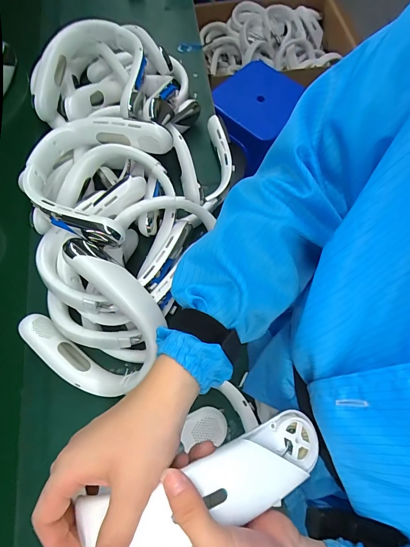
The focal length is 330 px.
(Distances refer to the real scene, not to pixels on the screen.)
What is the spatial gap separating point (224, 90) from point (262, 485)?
1.183 meters

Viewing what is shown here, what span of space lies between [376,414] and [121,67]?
2.289 ft

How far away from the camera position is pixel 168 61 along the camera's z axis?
65.4 cm

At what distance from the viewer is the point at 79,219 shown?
44.0 centimetres

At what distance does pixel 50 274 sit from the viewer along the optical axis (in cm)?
46.8

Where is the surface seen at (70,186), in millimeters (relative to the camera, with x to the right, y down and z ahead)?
(-217, -141, 542)

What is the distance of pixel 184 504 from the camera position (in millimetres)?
211

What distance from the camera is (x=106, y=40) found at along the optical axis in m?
0.636

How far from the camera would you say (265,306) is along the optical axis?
27.3cm

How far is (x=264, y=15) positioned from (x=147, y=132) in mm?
1450

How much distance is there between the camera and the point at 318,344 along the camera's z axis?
0.256m

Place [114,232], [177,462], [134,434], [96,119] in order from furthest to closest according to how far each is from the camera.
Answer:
1. [96,119]
2. [114,232]
3. [177,462]
4. [134,434]

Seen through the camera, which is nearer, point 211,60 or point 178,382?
point 178,382

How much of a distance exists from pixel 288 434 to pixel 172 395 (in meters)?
0.118

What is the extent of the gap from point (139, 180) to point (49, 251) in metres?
0.170

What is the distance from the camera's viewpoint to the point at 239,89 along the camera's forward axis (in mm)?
1151

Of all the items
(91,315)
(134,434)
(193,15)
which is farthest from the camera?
(193,15)

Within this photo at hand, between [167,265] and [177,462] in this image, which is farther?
[167,265]

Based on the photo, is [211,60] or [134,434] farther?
[211,60]

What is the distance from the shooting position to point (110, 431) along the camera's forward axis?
21.9cm

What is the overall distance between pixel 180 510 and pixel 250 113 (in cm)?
123.9

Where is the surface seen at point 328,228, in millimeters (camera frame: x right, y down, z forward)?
(104, -38, 281)

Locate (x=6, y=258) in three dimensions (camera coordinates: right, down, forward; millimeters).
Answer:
(-396, -29, 670)
